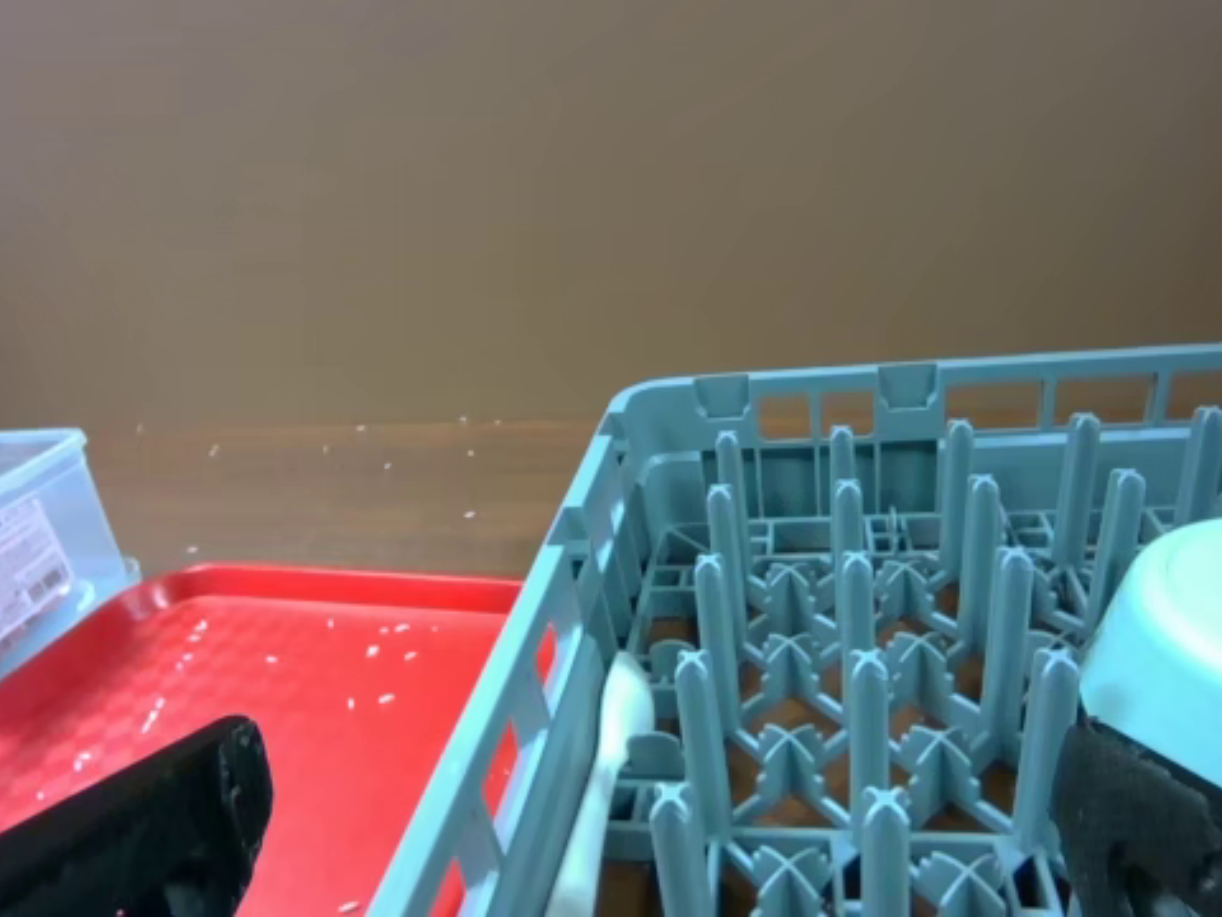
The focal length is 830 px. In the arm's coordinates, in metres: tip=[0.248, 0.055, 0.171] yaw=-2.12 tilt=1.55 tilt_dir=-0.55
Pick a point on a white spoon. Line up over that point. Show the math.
White spoon: pixel (614, 739)
Going straight down, the gripper lands: below the image
Offset right in the image ≈ -0.036 m
Offset up in the image ≈ 0.153 m
Image right, in the arm's axes = (cos(yaw), sin(yaw)) = (cos(-2.12), sin(-2.12)) = (-0.522, -0.853)
Image up, in the arm's axes = (-sin(yaw), cos(yaw)) = (0.853, -0.522)
Move = offset right × image right + offset up × image up = -0.036 × (-0.522, -0.853) + 0.153 × (0.853, -0.522) = (0.149, -0.049) m
New position = tip + move = (0.248, 0.055) + (0.149, -0.049) = (0.397, 0.006) m
Length of the move = √(0.149² + (-0.049)²) = 0.157 m
Lined up to begin with (within 0.02 m)? 0.157 ≥ 0.02, so no
